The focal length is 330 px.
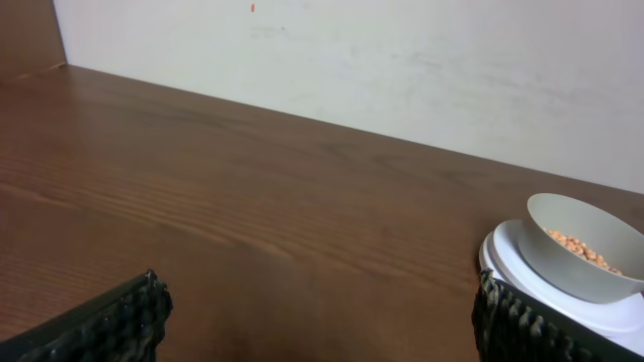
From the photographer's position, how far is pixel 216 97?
0.62 meters

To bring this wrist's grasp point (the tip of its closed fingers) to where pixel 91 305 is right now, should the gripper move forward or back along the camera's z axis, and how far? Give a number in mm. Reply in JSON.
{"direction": "back", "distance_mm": 23}

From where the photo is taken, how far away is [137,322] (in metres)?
0.08

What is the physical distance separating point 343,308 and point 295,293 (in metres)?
0.04

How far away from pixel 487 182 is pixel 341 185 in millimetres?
260

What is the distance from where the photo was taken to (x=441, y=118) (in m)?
0.59

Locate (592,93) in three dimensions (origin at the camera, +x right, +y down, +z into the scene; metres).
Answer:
(0.445, -0.147, 0.537)

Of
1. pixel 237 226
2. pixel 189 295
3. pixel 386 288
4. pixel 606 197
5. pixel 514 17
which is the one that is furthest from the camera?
pixel 606 197

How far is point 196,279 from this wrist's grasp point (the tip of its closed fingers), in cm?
21.9

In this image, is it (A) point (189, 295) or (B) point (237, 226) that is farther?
(B) point (237, 226)

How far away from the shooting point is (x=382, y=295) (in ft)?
0.99

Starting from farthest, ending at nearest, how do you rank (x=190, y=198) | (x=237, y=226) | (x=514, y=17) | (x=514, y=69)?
(x=514, y=69) → (x=514, y=17) → (x=190, y=198) → (x=237, y=226)

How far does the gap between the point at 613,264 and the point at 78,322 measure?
1.414 feet

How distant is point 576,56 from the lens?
51.1 cm

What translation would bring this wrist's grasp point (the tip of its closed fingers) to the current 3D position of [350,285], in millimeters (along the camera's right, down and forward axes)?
(26, 63, 210)

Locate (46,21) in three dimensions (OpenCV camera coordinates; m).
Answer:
(-0.486, -0.280, 0.567)

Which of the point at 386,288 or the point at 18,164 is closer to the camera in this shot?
the point at 386,288

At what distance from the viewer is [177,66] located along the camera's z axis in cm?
59.8

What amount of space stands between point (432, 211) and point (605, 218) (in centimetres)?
17.7

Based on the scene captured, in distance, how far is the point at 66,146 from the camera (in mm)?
401

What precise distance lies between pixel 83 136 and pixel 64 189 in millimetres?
122

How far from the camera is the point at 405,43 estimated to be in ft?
1.74

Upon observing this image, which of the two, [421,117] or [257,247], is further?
[421,117]

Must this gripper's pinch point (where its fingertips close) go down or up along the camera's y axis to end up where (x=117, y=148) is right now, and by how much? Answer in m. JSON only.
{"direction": "up", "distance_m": 0.076}

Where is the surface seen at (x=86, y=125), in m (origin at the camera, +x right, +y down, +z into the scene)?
(-0.331, -0.078, 0.450)

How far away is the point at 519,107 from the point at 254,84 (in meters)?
0.47

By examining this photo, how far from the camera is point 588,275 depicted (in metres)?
0.27
